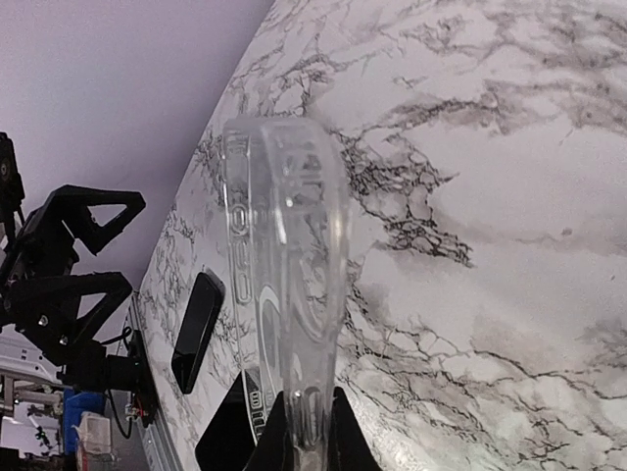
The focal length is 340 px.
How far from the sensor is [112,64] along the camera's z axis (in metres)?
0.497

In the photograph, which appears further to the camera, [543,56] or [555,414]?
[543,56]

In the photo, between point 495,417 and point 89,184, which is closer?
point 495,417

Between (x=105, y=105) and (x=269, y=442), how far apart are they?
25.44 inches

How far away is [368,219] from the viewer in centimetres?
23.7

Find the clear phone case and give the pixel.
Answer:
(284, 227)

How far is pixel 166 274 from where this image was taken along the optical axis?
1.756 feet

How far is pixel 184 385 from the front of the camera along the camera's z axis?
368 mm

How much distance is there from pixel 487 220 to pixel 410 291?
2.45 inches

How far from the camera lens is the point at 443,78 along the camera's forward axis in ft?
0.711

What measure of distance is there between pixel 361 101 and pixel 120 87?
0.486m

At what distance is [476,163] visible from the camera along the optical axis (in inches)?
7.19

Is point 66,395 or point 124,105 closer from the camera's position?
point 124,105

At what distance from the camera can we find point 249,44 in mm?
612

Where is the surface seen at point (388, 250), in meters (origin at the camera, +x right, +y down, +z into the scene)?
(0.054, 0.012, 0.217)

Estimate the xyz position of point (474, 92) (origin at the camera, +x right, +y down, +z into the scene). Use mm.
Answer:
(113, -94, 193)

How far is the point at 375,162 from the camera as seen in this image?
0.809 ft

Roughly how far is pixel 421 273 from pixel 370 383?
76 mm
